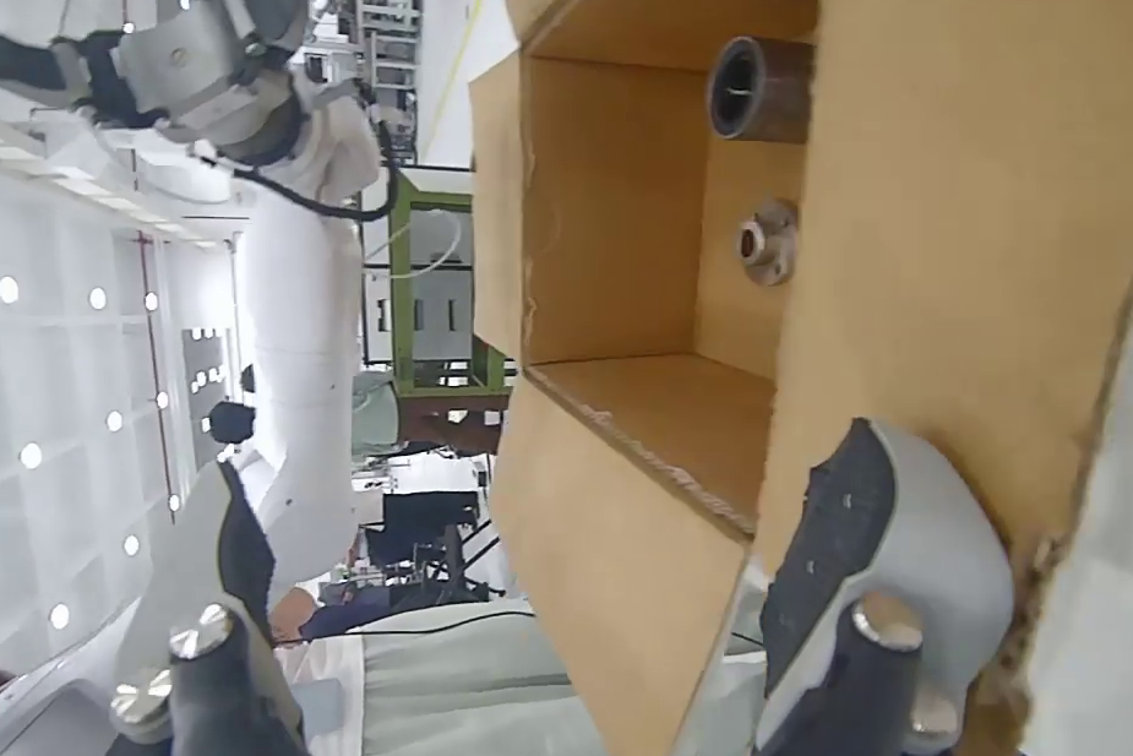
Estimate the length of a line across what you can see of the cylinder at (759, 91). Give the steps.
Real size: about 4.9 cm
Edge pixels: (756, 139), (763, 38)
Size in pixels = sqrt((763 - 756)^2 + (139 - 38)^2) = 101 px
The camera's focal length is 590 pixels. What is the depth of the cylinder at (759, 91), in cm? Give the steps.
Distance = focal length * real size / size in pixels = 590 * 4.9 / 101 = 28.6 cm
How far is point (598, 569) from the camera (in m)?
0.310
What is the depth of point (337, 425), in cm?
49.2
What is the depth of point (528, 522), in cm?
41.8
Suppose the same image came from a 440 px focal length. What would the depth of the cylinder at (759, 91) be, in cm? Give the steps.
Distance = focal length * real size / size in pixels = 440 * 4.9 / 101 = 21.3 cm
